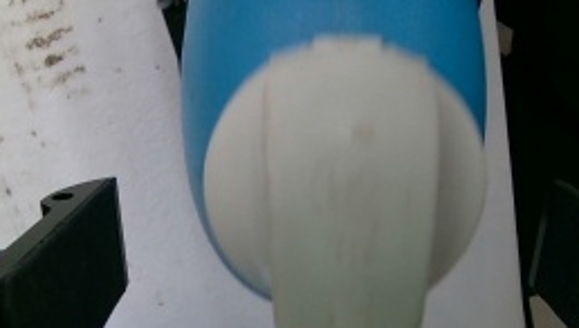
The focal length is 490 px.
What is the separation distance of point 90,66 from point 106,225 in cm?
20.3

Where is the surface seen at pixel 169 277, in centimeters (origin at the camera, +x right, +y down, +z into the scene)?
(-7.5, 7.1, 30.0)

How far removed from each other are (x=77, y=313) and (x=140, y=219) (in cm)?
21.5

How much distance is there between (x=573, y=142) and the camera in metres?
0.367

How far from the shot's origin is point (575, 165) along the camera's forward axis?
0.369 metres

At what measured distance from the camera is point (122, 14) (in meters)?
0.267

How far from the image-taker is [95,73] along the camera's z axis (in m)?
0.275

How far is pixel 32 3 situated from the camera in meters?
0.268

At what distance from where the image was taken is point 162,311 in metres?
0.306

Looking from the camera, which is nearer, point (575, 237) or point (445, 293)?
point (575, 237)

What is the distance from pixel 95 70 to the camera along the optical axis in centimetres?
27.5

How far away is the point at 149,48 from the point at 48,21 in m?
0.057

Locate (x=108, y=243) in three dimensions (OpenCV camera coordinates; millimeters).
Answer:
(-37, 16, 98)

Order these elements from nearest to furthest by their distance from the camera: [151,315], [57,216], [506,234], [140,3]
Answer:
[57,216]
[140,3]
[506,234]
[151,315]

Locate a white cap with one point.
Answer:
(346, 201)

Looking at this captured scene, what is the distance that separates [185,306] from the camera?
0.998 ft

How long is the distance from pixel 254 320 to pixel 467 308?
133 mm

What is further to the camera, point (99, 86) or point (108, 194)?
point (99, 86)
